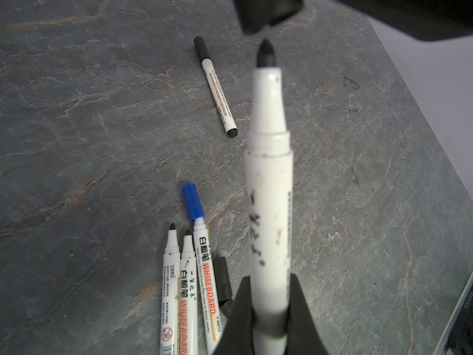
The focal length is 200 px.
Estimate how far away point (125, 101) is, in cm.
21.2
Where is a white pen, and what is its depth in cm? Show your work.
Pixel: (267, 152)
Endpoints: (246, 197), (292, 197)
Apparent span = 292 - 246 = 46 px
True span ≈ 1.3 cm
Distance from the camera = focal length · true span / apparent span = 200 · 1.3 / 46 = 5.7 cm
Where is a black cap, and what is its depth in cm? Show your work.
Pixel: (199, 41)
Endpoints: (197, 36), (205, 58)
Apparent span = √((205 - 197)² + (58 - 36)²) = 23 px
True span ≈ 3.2 cm
Distance from the camera = focal length · true span / apparent span = 200 · 3.2 / 23 = 27.8 cm
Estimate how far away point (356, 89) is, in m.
0.410
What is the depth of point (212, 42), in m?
0.288
